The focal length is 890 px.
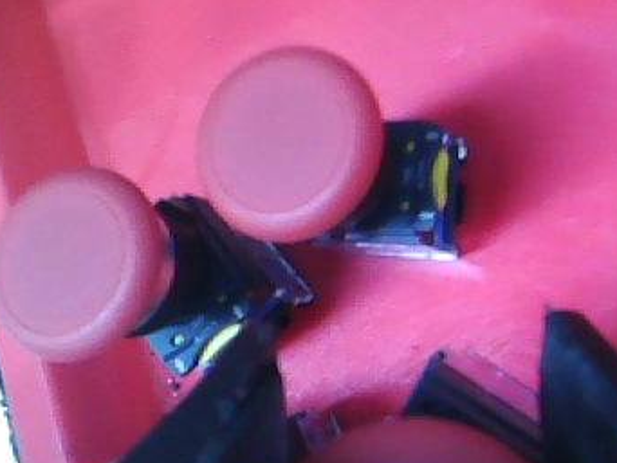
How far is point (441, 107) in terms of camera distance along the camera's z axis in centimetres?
23.6

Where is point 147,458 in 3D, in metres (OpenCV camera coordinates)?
(-0.014, 0.020, 0.086)

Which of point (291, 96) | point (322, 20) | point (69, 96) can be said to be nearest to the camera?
point (291, 96)

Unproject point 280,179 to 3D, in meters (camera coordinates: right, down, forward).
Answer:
(-0.005, -0.010, 0.167)

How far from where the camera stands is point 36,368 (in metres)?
0.24

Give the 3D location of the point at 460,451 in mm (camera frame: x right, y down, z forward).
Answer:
(16, 22, 92)

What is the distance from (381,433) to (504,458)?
0.043 feet

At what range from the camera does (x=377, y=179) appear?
0.19 m

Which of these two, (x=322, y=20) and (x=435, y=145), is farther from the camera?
(x=322, y=20)

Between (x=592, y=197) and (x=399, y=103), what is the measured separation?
0.193 ft

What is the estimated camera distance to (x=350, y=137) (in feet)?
0.53

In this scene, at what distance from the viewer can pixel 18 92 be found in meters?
0.28

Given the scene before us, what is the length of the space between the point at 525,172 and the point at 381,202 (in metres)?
0.05

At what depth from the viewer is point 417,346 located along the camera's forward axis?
0.746 feet

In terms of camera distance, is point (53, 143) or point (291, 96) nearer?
point (291, 96)

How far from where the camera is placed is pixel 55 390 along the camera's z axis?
0.24 meters

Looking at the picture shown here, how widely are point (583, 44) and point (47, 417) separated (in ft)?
0.54

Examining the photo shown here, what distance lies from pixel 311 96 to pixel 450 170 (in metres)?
0.05

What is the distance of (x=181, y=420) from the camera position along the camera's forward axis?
9.2 cm

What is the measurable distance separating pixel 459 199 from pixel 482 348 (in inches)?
1.48

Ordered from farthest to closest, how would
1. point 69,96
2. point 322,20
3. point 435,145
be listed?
point 69,96 > point 322,20 > point 435,145

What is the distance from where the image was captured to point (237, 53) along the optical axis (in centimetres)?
26.4

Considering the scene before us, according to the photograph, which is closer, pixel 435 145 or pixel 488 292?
pixel 435 145
